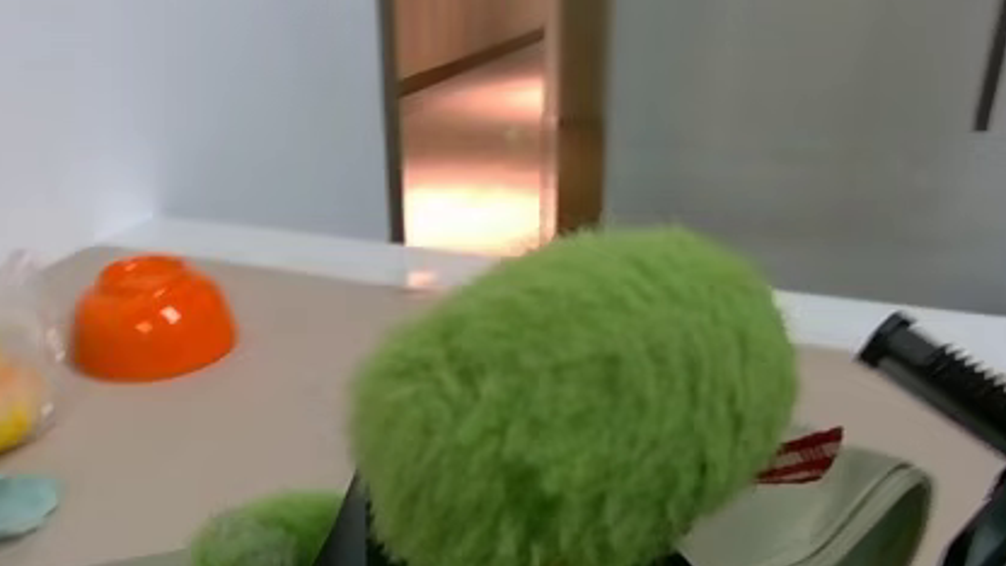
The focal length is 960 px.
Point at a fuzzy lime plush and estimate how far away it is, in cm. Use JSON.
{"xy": [547, 426], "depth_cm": 6.4}
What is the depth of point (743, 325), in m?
0.069
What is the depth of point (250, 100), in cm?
98.1
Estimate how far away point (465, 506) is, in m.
0.064
